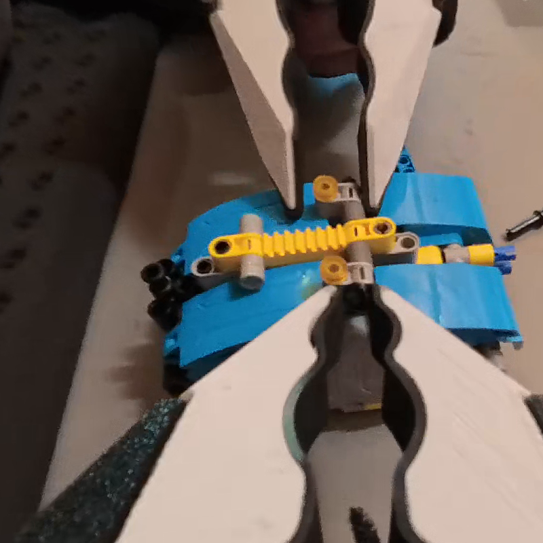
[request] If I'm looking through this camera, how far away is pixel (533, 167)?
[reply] 25 centimeters
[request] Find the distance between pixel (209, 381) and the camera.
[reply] 10 centimeters
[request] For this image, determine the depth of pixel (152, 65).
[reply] 34 centimeters
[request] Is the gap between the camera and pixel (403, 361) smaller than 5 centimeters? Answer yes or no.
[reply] no
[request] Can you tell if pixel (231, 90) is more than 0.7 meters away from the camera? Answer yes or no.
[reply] no
